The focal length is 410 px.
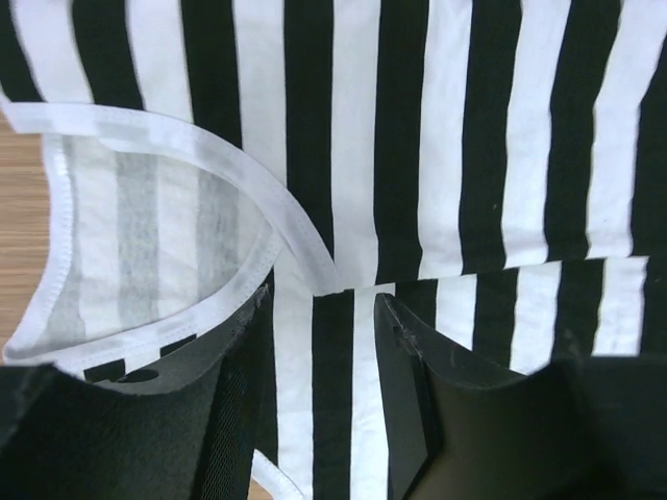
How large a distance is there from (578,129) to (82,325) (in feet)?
0.826

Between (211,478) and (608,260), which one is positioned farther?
(608,260)

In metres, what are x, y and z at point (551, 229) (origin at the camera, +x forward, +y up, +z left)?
(0.184, 0.010, -0.098)

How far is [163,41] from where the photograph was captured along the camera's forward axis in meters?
0.180

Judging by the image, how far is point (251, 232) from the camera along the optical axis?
19.3cm

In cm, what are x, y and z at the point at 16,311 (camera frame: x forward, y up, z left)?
(20.5, -3.0, 16.1)

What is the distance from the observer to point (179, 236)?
0.639ft

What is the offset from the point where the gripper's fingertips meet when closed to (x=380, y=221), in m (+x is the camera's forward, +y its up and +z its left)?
(0.038, 0.032, -0.025)

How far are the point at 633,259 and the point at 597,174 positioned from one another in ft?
0.144

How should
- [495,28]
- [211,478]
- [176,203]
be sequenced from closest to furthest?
[211,478]
[495,28]
[176,203]

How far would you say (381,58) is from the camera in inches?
6.88

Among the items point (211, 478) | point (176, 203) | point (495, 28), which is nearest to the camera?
point (211, 478)

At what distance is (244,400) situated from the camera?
0.305ft

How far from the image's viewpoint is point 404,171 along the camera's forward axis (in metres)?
0.184

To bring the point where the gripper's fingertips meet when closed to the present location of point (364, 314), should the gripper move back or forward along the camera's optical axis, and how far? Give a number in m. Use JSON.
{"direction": "forward", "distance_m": 0.048}

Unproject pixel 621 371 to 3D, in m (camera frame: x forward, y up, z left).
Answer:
(0.034, -0.010, -0.024)

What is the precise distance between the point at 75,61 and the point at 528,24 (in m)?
0.199

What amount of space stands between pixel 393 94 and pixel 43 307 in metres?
0.199

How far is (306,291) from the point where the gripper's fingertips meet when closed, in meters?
0.048

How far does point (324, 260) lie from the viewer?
0.633ft

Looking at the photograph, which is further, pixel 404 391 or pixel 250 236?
pixel 250 236

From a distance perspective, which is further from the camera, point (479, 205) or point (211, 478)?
point (479, 205)

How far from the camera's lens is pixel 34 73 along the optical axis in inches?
7.01

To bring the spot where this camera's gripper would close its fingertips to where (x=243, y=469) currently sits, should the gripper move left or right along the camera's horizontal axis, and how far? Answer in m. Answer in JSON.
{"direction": "left", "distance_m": 0.017}

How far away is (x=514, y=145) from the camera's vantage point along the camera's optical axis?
0.594 feet

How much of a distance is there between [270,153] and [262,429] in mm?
138

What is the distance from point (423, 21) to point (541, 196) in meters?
0.093
